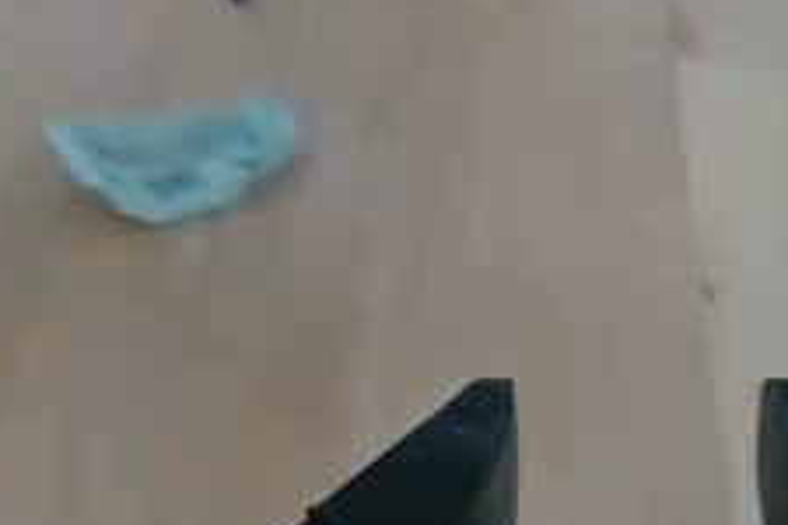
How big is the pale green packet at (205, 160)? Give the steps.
Physical size ~ 5.0 cm
Edge pixels: (76, 177), (299, 148)
Size in the image = sqrt((299 - 76)**2 + (177 - 148)**2) = 225 px
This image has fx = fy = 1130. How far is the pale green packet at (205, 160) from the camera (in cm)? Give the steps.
Distance from the camera = focal length * physical size / size in the image = 1130 * 5.0 / 225 = 25.1 cm
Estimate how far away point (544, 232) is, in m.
0.263
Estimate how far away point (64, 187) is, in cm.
25.1
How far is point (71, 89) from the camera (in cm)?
27.6
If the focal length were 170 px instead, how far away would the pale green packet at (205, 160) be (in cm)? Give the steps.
Distance from the camera = focal length * physical size / size in the image = 170 * 5.0 / 225 = 3.8 cm
